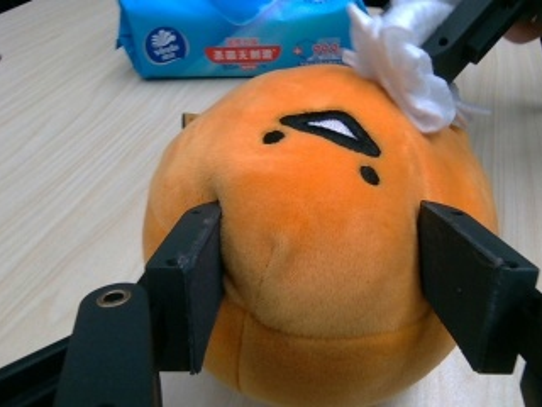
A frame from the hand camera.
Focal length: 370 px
Estimate how far from the lens pixel <530, 175> is.
Answer:
22.3 cm.
How far off is pixel <363, 153> from whoever took this picture?
Answer:
8.9 cm.
How far apart, point to point, are pixel <246, 167> and pixel <510, 348>?
Answer:
6.4 cm.
Estimate how far from the lens pixel <510, 348> is.
Answer:
6.5 cm.
